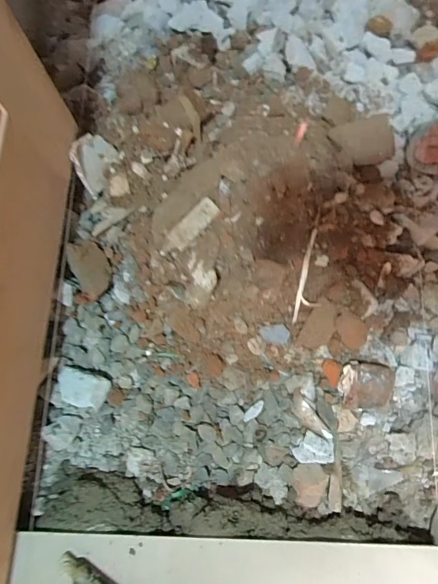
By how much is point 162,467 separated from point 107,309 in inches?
11.17

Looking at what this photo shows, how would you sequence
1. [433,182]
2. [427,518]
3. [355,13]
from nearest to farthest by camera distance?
1. [427,518]
2. [433,182]
3. [355,13]

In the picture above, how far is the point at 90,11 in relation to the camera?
2.778 ft

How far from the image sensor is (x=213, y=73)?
790 millimetres

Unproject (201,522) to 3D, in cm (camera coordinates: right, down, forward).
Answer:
(-2.6, 34.8, 57.1)

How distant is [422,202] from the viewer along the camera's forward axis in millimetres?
730

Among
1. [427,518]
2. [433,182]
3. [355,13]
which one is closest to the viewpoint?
[427,518]

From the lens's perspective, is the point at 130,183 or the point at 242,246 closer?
the point at 242,246

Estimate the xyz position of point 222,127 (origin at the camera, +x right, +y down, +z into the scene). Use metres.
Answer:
(0.007, -0.309, 0.711)

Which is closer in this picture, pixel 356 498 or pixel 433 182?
pixel 356 498

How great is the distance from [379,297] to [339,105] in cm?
38.7

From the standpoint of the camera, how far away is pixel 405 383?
2.167 feet

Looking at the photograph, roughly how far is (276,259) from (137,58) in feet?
1.746

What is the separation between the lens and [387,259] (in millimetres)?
689

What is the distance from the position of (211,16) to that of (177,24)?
7.7 centimetres

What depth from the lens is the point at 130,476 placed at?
61.0 centimetres

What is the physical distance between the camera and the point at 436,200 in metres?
0.732

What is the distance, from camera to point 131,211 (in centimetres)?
69.5

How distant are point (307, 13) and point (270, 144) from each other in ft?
1.330

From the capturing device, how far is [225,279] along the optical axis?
59.8 centimetres

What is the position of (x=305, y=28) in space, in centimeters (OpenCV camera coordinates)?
(18.8, -57.2, 82.1)

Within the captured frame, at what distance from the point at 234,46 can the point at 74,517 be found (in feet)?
3.026

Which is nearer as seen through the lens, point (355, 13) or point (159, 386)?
point (159, 386)
